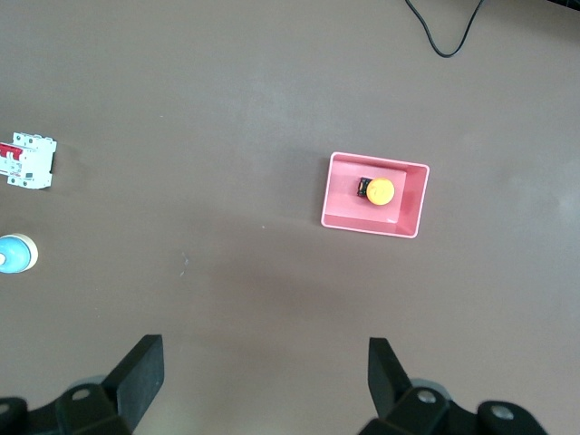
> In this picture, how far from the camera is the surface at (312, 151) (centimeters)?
Estimated at 56.6 cm.
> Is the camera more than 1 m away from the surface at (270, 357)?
No
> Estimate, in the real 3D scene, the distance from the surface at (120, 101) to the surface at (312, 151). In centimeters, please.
Just about 31.1 cm.
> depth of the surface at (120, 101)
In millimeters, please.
Close to 546 mm.
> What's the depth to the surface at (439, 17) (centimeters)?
The camera is 53.9 cm from the surface at (439, 17).
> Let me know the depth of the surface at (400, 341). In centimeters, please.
About 61.7 cm from the camera.
